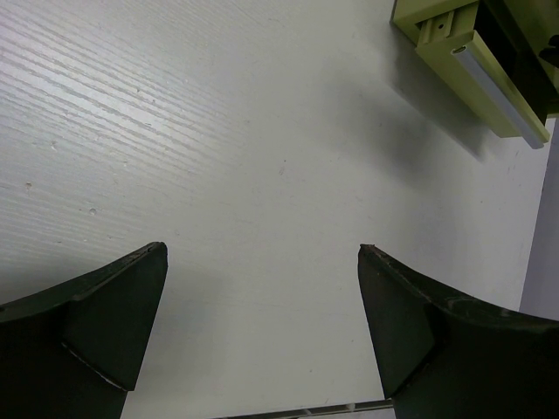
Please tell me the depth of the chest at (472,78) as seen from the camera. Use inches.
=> Its depth is about 13.9 in.
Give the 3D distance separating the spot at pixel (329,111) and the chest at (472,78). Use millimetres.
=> Roughly 170 mm in a straight line.
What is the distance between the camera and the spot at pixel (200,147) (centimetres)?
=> Depth: 23.7 cm.
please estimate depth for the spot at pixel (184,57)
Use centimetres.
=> 22.5 cm or so.
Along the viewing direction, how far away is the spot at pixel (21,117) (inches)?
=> Maybe 6.9 in.
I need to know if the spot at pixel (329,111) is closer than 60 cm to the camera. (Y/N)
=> Y
